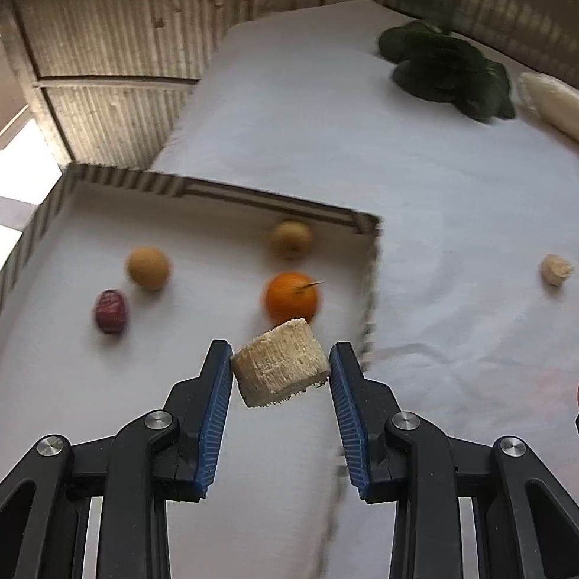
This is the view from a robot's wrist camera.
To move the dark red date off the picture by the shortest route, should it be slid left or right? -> left
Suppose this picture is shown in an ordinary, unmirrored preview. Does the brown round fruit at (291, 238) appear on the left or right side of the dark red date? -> right
